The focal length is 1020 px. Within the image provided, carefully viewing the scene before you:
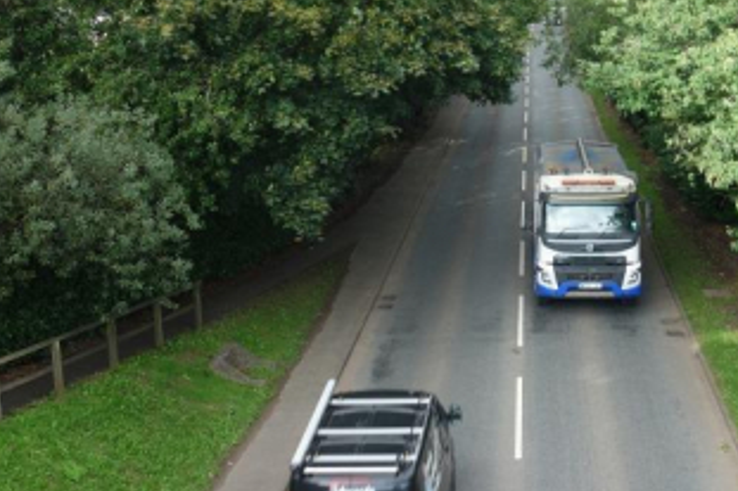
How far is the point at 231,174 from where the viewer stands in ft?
73.5

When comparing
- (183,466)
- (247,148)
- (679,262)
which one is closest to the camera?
(183,466)

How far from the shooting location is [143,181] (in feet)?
59.7

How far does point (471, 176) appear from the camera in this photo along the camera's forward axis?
37952 mm

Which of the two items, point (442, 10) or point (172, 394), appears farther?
point (442, 10)

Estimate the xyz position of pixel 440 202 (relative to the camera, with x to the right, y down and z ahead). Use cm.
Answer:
(244, -146, 3442)

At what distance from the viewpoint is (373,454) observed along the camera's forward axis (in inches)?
493

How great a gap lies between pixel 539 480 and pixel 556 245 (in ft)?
26.8

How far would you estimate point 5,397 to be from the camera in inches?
684

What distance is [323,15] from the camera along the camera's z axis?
67.4 ft

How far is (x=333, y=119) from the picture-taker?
21.7 metres

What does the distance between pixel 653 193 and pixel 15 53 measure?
70.9ft

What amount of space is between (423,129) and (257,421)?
28.4m

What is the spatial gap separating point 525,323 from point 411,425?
10223mm

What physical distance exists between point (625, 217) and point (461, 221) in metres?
9.26

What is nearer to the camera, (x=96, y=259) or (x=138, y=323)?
(x=96, y=259)

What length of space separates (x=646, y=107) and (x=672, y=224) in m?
5.39

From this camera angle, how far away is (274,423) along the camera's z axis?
18.7 m

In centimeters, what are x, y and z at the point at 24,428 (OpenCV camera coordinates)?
(-529, 281, 1640)

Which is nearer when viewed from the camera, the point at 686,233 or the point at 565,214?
the point at 565,214

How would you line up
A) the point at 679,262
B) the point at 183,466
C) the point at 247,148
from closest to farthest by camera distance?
the point at 183,466 < the point at 247,148 < the point at 679,262

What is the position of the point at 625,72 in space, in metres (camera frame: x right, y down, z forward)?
(6.45, -4.35, 25.01)

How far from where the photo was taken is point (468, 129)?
155 ft
